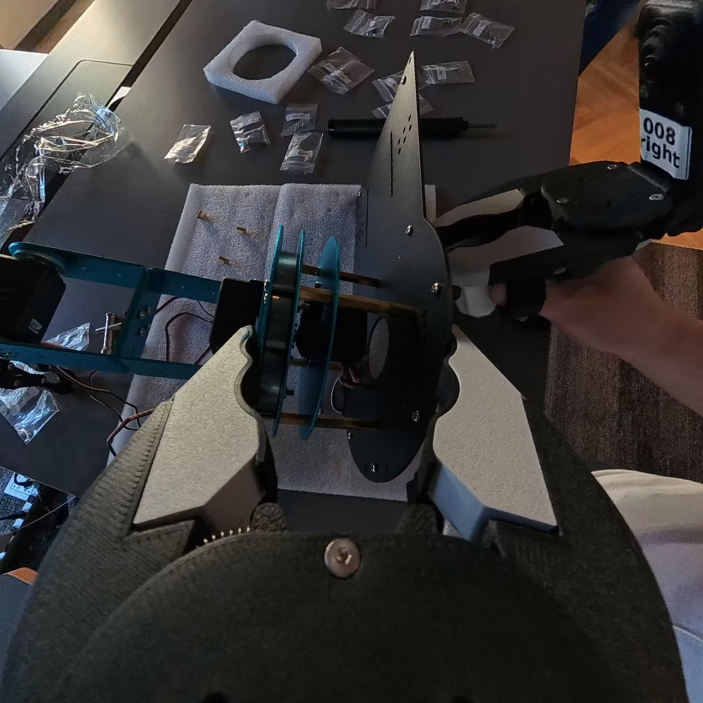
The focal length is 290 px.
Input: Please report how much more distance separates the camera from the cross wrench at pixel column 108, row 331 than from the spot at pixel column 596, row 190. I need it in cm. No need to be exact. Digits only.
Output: 11
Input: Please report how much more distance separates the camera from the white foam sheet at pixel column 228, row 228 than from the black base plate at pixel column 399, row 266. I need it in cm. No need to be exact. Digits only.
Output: 15
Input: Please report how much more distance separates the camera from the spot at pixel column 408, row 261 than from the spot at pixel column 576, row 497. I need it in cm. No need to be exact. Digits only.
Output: 10
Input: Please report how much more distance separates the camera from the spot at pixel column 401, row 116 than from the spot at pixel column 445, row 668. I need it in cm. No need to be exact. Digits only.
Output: 17
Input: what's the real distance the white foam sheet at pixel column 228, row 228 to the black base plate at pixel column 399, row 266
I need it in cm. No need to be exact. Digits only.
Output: 24
